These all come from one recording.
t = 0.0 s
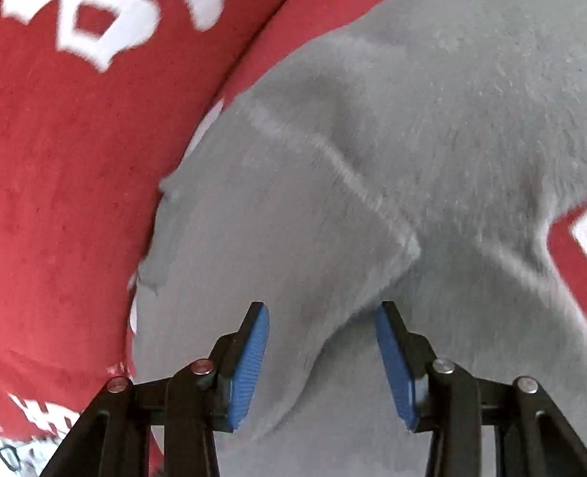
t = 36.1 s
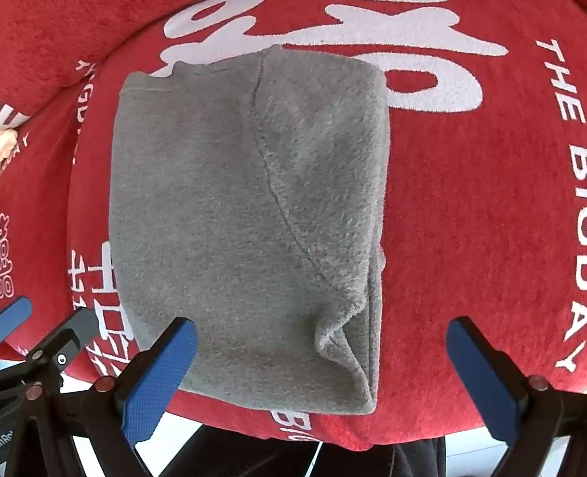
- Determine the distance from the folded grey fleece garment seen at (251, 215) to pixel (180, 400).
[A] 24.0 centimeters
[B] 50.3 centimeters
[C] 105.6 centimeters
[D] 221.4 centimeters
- [A] 24.0 centimeters
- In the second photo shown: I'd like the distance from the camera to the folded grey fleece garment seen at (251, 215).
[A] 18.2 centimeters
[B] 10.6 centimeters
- [A] 18.2 centimeters
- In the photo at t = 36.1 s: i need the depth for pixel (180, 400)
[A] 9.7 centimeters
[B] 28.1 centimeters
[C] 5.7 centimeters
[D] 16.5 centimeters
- [B] 28.1 centimeters
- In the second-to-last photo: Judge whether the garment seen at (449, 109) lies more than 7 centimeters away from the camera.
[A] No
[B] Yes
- [B] Yes
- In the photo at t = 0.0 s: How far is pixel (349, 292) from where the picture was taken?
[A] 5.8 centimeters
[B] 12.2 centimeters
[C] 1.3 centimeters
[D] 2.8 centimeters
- [B] 12.2 centimeters
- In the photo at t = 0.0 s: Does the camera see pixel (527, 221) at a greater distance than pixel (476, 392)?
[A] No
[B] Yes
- [B] Yes
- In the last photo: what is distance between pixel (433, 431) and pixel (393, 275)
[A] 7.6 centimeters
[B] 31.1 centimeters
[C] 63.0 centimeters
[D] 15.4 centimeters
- [D] 15.4 centimeters
